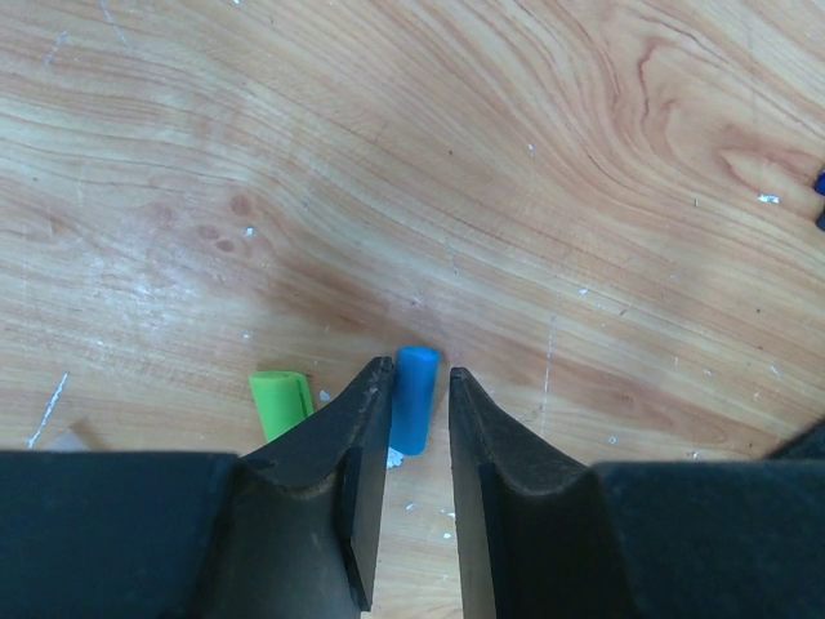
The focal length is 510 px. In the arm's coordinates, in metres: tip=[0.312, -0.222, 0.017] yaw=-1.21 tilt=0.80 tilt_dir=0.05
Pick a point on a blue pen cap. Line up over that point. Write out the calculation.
Blue pen cap: pixel (417, 373)
Spot straight below the gripper: (417, 376)
Offset right in the picture ≈ -0.001 m
Offset up in the picture ≈ 0.003 m
Picture right, in the arm's axes = (cos(yaw), sin(yaw)) = (cos(-1.21), sin(-1.21)) = (0.353, -0.936)
Picture up, in the arm's axes = (-sin(yaw), cos(yaw)) = (0.936, 0.353)
Move = offset right × picture right + offset up × picture up = -0.001 × (0.353, -0.936) + 0.003 × (0.936, 0.353) = (0.002, 0.002) m
Target = tip + move = (0.312, -0.222) + (0.002, 0.002) = (0.314, -0.220) m
Length of the move = √(0.002² + 0.002²) = 0.003 m
Lined up to begin with (within 0.02 m)? 0.003 < 0.02, so yes
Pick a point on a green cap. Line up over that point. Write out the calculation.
Green cap: pixel (281, 396)
Spot straight below the gripper: (417, 376)
Offset right in the picture ≈ -0.039 m
Offset up in the picture ≈ -0.002 m
Picture right, in the arm's axes = (cos(yaw), sin(yaw)) = (cos(-1.21), sin(-1.21)) = (0.353, -0.936)
Picture up, in the arm's axes = (-sin(yaw), cos(yaw)) = (0.936, 0.353)
Move = offset right × picture right + offset up × picture up = -0.039 × (0.353, -0.936) + (-0.002) × (0.936, 0.353) = (-0.016, 0.036) m
Target = tip + move = (0.312, -0.222) + (-0.016, 0.036) = (0.296, -0.186) m
Length of the move = √((-0.016)² + 0.036²) = 0.039 m
Lined up to begin with (within 0.02 m)? 0.039 ≥ 0.02, so no
